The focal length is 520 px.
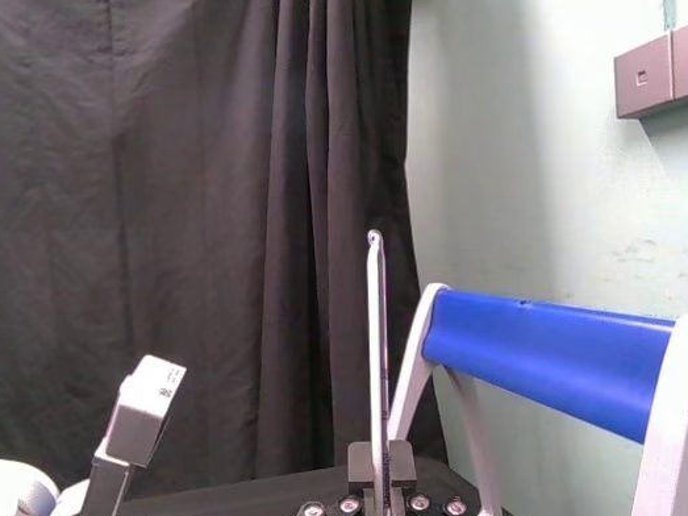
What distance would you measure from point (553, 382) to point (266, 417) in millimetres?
802

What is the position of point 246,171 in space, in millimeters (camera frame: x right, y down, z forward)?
(-217, -192, 1161)

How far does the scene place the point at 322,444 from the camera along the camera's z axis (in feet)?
3.443

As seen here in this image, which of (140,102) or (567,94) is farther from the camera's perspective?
(140,102)

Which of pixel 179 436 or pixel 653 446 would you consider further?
pixel 179 436

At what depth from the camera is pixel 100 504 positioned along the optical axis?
28.0 centimetres

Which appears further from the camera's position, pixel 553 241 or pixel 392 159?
pixel 392 159

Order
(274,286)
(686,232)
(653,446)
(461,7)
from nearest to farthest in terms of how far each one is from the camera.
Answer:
1. (653,446)
2. (686,232)
3. (274,286)
4. (461,7)

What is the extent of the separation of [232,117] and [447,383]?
0.781 metres

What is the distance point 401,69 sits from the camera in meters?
1.093

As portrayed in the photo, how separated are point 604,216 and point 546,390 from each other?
1.774 ft

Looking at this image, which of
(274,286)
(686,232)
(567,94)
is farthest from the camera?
(274,286)

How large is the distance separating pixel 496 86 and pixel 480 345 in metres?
0.764

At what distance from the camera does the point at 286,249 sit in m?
1.039

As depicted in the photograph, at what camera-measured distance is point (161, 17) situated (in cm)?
119.2

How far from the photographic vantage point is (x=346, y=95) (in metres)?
0.955

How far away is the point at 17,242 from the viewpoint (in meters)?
1.196

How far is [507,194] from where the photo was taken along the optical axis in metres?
1.020

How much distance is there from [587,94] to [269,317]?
69.7 centimetres

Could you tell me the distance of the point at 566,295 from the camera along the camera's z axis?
876mm

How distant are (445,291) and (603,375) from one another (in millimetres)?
213

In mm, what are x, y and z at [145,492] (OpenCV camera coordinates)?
(-458, 542, 1178)

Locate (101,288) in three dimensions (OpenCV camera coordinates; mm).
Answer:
(-557, 72, 1192)
